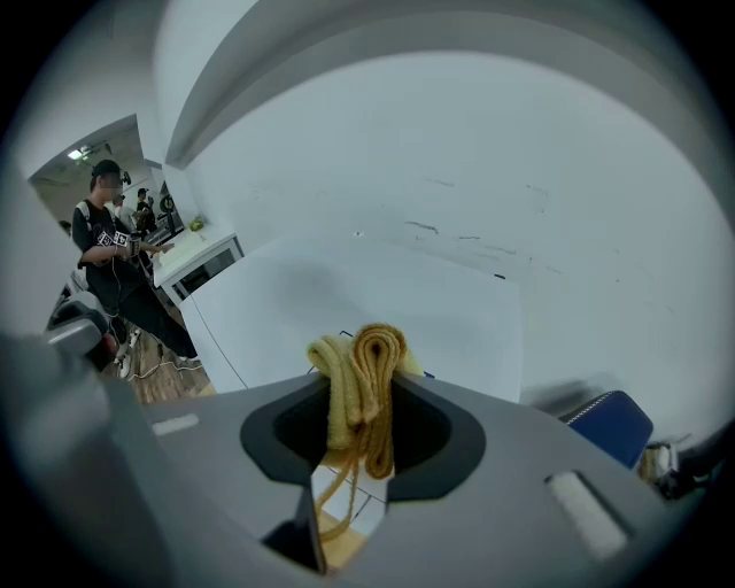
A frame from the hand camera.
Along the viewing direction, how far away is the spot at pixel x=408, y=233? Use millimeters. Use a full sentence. In this image, the depth of the spot at pixel x=408, y=233 is roughly 381 mm.
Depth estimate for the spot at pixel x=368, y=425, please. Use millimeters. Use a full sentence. The spot at pixel x=368, y=425 has a depth from the camera of 79 mm.
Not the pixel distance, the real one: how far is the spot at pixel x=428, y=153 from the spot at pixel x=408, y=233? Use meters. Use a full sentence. A straight line from the spot at pixel x=428, y=153 to the spot at pixel x=408, y=233 would be 0.173 m long.
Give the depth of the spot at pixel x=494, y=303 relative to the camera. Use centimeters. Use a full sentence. The spot at pixel x=494, y=303 is at a depth of 17.8 cm.
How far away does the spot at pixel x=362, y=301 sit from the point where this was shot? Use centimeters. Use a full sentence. The range from the camera to the spot at pixel x=362, y=301 is 19.0 cm.
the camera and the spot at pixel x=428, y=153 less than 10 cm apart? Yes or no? No
